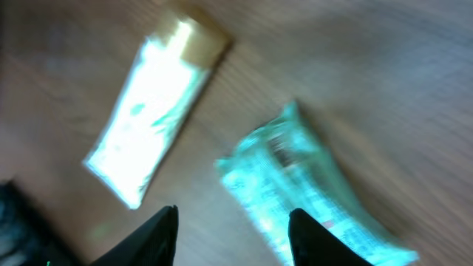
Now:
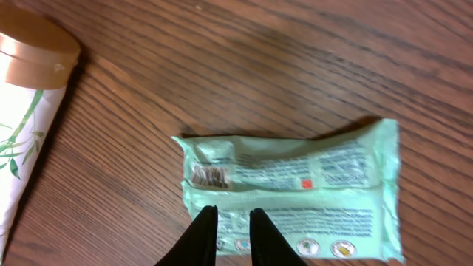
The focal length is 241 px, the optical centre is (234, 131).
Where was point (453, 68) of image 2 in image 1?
out of view
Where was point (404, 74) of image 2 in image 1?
out of view
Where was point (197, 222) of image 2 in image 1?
on the gripper
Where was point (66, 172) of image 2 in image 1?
[196, 142]
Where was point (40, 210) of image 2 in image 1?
[170, 171]
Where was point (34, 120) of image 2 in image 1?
[187, 97]
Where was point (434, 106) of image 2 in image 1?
out of view
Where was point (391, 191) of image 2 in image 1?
out of view
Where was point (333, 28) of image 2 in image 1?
out of view
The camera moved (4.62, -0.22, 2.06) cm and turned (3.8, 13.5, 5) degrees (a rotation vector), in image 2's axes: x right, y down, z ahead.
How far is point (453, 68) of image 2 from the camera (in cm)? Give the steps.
In image 1: out of view, so can't triangulate
Estimated depth ≈ 13.1 cm
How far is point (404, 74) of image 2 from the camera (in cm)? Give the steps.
In image 1: out of view, so can't triangulate
Estimated depth ≈ 13.6 cm
